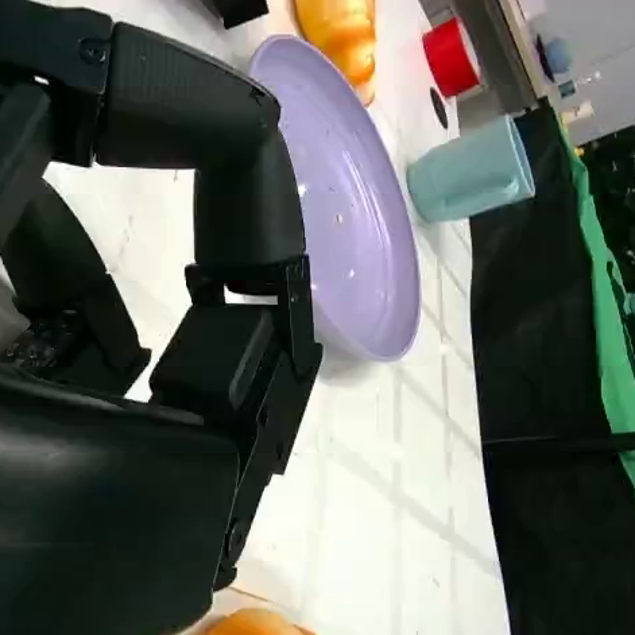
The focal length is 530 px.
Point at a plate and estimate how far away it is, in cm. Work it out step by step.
Position in the image: (367, 295)
Opposite edges: (302, 40), (385, 360)
Apparent size = √((385 − 302)² + (360 − 40)²) = 331 px
Actual size ≈ 20.3 cm
Depth = focal length × actual size ÷ apparent size = 530 × 20.3 ÷ 331 = 32.5 cm
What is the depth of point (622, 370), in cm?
81.2
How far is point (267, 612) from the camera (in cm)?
19.0
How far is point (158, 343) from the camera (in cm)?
20.6
